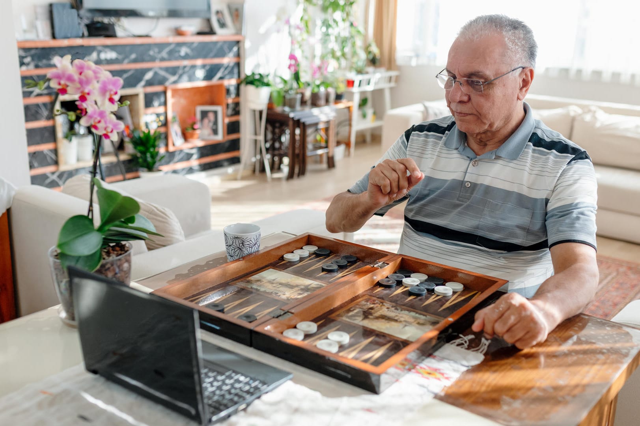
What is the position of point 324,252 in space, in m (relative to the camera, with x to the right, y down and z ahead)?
(0.01, 0.09, 1.40)

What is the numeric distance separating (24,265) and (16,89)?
1490 millimetres

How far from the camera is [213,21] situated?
15.4 ft

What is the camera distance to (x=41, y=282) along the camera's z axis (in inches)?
81.0

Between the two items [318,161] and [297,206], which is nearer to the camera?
[297,206]

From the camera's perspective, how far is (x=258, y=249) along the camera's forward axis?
141 centimetres

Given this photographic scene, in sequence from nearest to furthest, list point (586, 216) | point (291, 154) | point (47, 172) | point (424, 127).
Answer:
point (586, 216)
point (424, 127)
point (47, 172)
point (291, 154)

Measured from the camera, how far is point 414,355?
3.26ft

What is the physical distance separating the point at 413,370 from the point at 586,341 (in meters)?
0.34

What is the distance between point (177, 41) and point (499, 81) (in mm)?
3272

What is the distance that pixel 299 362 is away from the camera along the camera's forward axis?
100 cm

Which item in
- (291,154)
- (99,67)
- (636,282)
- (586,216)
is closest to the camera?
(99,67)

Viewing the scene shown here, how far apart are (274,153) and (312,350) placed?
419 cm

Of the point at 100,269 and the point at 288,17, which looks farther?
the point at 288,17

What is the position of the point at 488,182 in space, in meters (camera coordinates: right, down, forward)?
(0.44, -0.08, 1.64)

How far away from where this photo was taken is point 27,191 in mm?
2109

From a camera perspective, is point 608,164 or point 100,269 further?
point 608,164

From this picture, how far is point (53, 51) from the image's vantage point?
12.1ft

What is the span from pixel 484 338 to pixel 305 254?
45 cm

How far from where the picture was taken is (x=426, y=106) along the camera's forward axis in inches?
175

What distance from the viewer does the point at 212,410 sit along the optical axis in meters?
0.86

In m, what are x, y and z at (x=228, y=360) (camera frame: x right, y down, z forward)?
(-0.14, 0.23, 0.99)

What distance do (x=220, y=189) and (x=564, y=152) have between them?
342 cm
